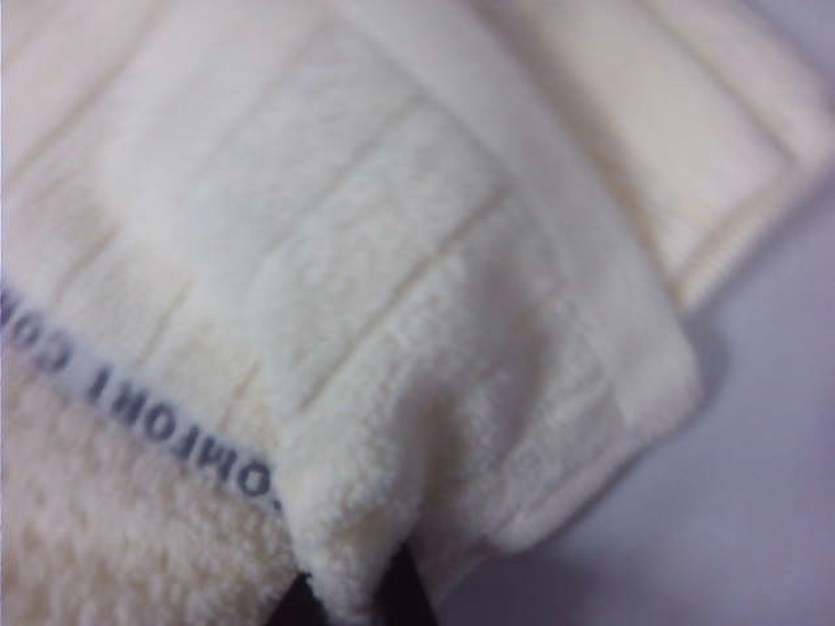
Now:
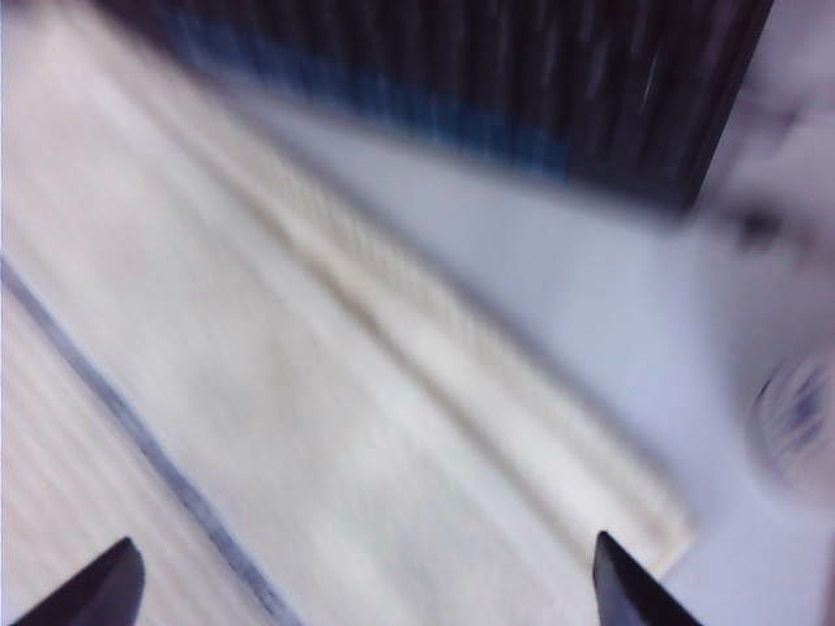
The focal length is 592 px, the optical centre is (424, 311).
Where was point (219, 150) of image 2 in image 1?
out of view
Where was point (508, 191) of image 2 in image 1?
out of view
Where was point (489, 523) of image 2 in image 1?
out of view
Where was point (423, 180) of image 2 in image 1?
out of view
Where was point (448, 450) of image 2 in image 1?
out of view
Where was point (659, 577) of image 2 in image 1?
out of view
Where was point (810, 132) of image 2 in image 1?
out of view
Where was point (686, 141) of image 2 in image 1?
out of view
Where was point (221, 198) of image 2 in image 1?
out of view
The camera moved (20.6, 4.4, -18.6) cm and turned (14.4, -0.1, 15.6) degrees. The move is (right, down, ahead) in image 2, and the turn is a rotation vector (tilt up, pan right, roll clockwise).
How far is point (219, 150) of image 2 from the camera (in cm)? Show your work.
In image 1: out of view, so can't triangulate
Depth ≈ 25.0 cm
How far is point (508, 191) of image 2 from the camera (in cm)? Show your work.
In image 1: out of view, so can't triangulate
Depth ≈ 24.6 cm
